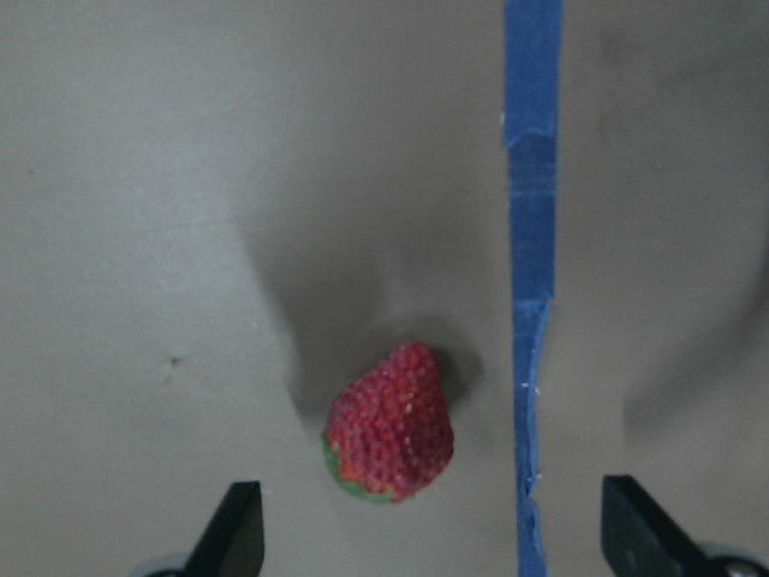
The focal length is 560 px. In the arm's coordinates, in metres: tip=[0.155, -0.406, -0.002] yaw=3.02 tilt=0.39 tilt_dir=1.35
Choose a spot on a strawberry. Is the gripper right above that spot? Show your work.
Strawberry: pixel (388, 435)
Where the gripper would land: (428, 469)
Gap right in the picture ≈ -0.010 m
Gap up in the picture ≈ 0.039 m
Picture right, in the arm's axes = (cos(yaw), sin(yaw)) = (cos(3.02), sin(3.02)) = (-0.993, 0.121)
Picture up, in the arm's axes = (-sin(yaw), cos(yaw)) = (-0.121, -0.993)
Move = gap right * picture right + gap up * picture up = -0.010 * (-0.993, 0.121) + 0.039 * (-0.121, -0.993) = (0.005, -0.040) m
Target = tip + move = (0.155, -0.406) + (0.005, -0.040) = (0.160, -0.446) m
Length of the move = sqrt(0.005^2 + (-0.040)^2) = 0.040 m
Lined up (within 0.02 m)? 0.040 >= 0.02, so no
